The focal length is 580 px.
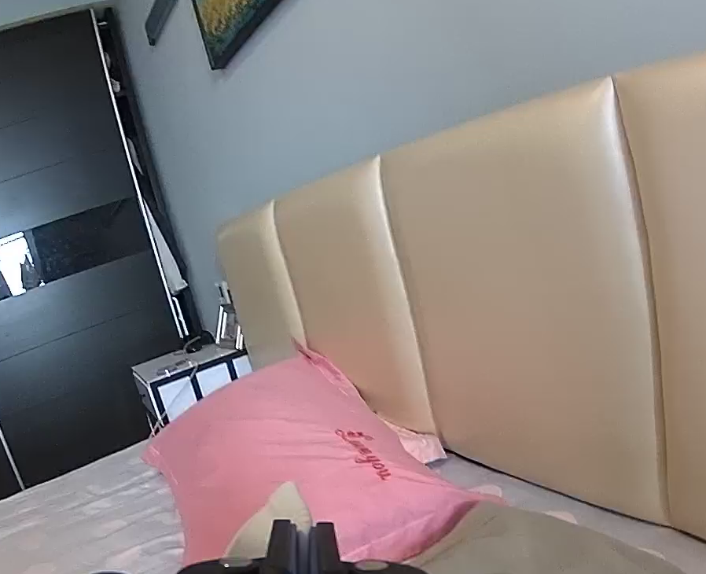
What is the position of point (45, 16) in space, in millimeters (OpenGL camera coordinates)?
(-1333, 1298, -2227)

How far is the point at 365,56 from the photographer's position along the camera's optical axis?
1044 millimetres

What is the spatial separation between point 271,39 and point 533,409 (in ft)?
3.354

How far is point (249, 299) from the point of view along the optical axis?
1.602 metres

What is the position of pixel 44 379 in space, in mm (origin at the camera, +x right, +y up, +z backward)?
(-1278, -346, -2198)

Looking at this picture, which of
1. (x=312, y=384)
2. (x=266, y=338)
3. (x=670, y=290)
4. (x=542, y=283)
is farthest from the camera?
(x=266, y=338)

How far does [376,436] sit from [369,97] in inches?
24.33

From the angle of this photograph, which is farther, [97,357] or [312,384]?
[97,357]

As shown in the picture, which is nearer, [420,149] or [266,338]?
[420,149]

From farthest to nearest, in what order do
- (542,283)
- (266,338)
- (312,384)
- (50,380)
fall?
1. (50,380)
2. (266,338)
3. (312,384)
4. (542,283)

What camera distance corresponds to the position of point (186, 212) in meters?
2.274

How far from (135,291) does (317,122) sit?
1.471 meters

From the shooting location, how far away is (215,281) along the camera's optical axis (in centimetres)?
220.7

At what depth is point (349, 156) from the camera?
46.89 inches

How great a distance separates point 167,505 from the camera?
3.522ft

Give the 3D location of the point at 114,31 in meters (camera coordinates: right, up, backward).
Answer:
(-1.054, 1.234, -2.407)

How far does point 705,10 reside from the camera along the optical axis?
498 millimetres

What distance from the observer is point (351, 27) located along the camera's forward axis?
1.054 metres

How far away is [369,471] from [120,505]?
2.170 feet

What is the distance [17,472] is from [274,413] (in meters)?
1.765

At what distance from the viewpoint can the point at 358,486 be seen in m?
0.760

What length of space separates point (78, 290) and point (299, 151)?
4.640ft
